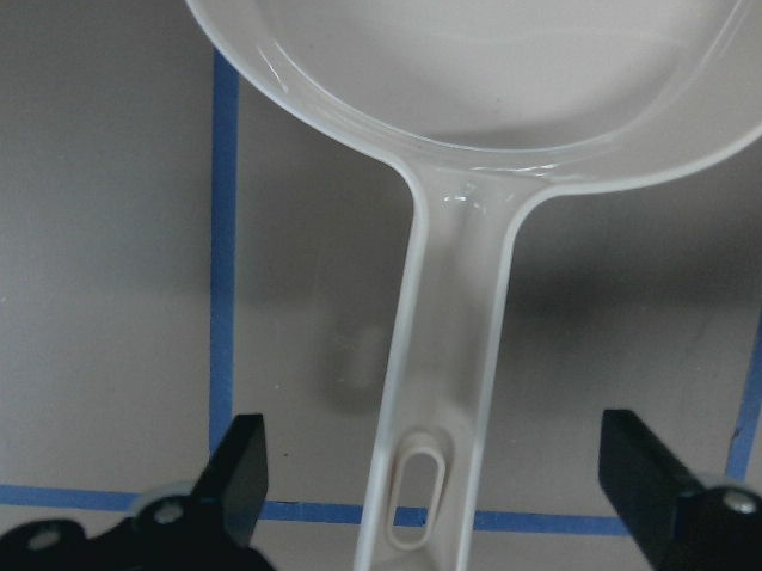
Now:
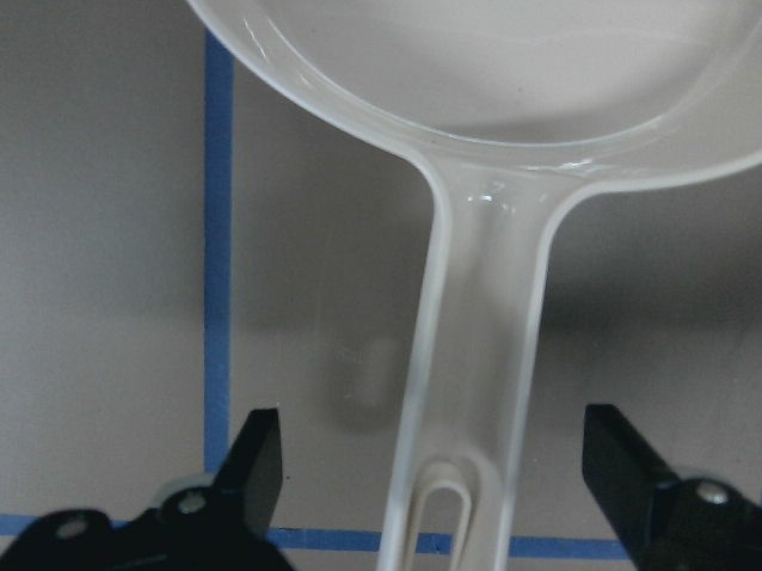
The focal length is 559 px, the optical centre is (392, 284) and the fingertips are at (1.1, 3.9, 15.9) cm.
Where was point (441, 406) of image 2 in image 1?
[420, 383]
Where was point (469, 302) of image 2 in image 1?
[446, 292]
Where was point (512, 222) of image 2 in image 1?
[483, 220]
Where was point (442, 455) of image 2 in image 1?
[420, 426]
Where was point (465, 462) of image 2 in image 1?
[440, 432]
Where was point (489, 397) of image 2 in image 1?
[463, 374]
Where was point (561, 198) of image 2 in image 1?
[525, 199]
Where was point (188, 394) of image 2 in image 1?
[194, 377]
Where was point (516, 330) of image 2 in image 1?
[485, 317]
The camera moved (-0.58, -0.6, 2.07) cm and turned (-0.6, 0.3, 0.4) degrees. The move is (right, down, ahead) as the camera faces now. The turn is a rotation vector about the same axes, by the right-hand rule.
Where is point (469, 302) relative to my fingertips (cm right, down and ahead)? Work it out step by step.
Same point in image 1: (446, 292)
Lens distortion: small
Corrected for the turn = (446, 292) rotated by (0.6, -0.3, -0.4) degrees = (443, 286)
Shift in x = 443 - 469 = -26 px
Pixels from centre = 443 - 392 = 51 px
Depth = (focal length * move right - pixels from centre * move ahead) / shift = (559 * (-0.58) - 51 * 2.07) / (-26) = (-324.22 - 105.57) / (-26) = -429.79 / (-26) = 16.5 cm
Right of the camera = (x - centre x) * depth / focal length = (469 - 392) * 16.5 / 559 = 2.3 cm
Down from the camera = (y - centre y) * depth / focal length = (302 - 284) * 16.5 / 559 = 0.5 cm
From the fingertips = (right, down, depth) - fingertips = (2.3, 0.5, 16.5) - (1.1, 3.9, 15.9) = (1.2, -3.4, 0.6) cm
Would the fingertips close on that exact spot? no
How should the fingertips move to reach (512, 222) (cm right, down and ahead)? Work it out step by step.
Same point in image 1: (483, 220)
Lens distortion: small
Corrected for the turn = (483, 220) rotated by (0.6, -0.3, -0.4) degrees = (480, 213)
Shift in x = 480 - 512 = -32 px
Pixels from centre = 480 - 392 = 88 px
Depth = (focal length * move right - pixels from centre * move ahead) / shift = (559 * (-0.58) - 88 * 2.07) / (-32) = (-324.22 - 182.16) / (-32) = -506.38 / (-32) = 15.8 cm
Right of the camera = (x - centre x) * depth / focal length = (512 - 392) * 15.8 / 559 = 3.4 cm
Down from the camera = (y - centre y) * depth / focal length = (222 - 284) * 15.8 / 559 = -1.8 cm
From the fingertips = (right, down, depth) - fingertips = (3.4, -1.8, 15.8) - (1.1, 3.9, 15.9) = (2.3, -5.7, -0.1) cm
Would the fingertips close on that exact spot? no
